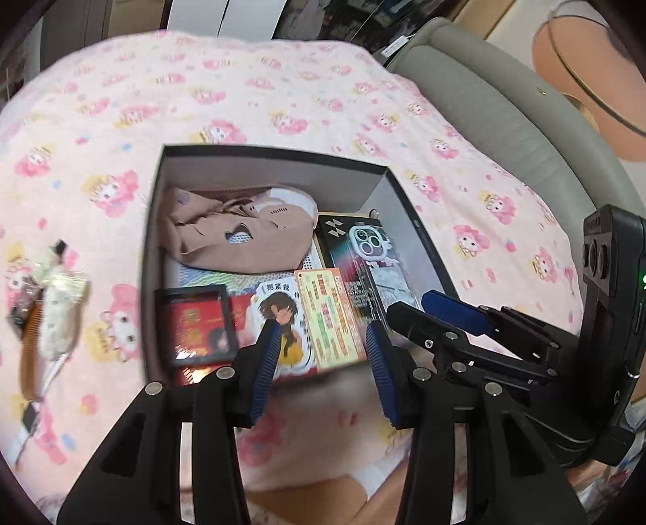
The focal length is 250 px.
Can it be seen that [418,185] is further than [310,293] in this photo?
Yes

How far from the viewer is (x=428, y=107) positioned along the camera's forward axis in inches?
28.32

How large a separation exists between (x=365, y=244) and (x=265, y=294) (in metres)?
0.144

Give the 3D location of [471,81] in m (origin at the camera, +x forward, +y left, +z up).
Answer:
(0.712, -0.655, 0.795)

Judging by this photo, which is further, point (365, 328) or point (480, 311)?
point (365, 328)

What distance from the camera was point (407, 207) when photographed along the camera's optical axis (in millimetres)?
310

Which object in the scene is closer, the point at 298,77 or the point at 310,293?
the point at 310,293

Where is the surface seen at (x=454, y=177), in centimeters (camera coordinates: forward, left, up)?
(51.6, -32.4, 21.2)

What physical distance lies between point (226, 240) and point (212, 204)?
0.210 feet

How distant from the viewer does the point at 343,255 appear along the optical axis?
292 millimetres

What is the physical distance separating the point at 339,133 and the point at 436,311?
47.4 centimetres

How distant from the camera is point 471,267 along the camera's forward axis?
1.385ft

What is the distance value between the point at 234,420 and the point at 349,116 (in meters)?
0.675

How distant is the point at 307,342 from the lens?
0.753 ft

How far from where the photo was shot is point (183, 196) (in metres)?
0.249

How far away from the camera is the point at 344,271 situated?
283 millimetres

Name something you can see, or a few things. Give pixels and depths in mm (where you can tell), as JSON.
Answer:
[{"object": "pink cartoon-print bedspread", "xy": [250, 81], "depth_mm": 508}, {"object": "orange printed card", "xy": [331, 319], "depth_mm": 250}, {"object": "box", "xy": [278, 152], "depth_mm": 256}, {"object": "tan folded garment", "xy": [238, 230], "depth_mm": 253}, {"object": "illustrated girl card", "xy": [282, 323]}]

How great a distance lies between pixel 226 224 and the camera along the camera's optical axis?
255 mm
